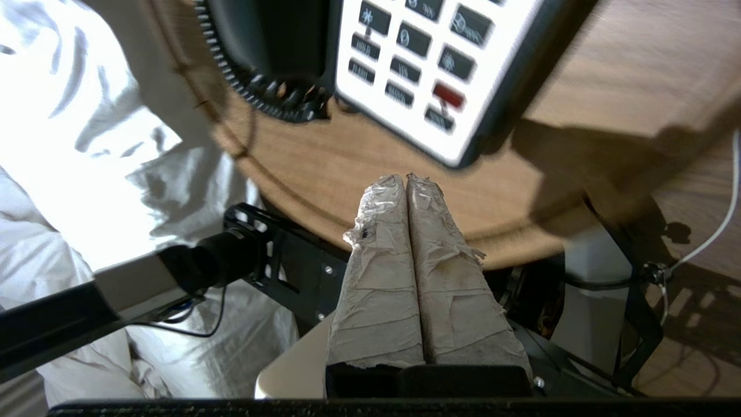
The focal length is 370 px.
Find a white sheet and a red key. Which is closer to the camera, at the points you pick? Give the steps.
White sheet: pixel (132, 187), depth ≈ 64.3 cm
Red key: pixel (443, 91), depth ≈ 15.0 cm
Comparison: 15.0 < 64.3
Closer to the camera: red key
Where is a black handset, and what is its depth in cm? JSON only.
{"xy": [438, 64], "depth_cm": 14.5}
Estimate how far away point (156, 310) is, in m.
0.48
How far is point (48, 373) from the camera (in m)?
1.10
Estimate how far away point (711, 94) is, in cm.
13.0
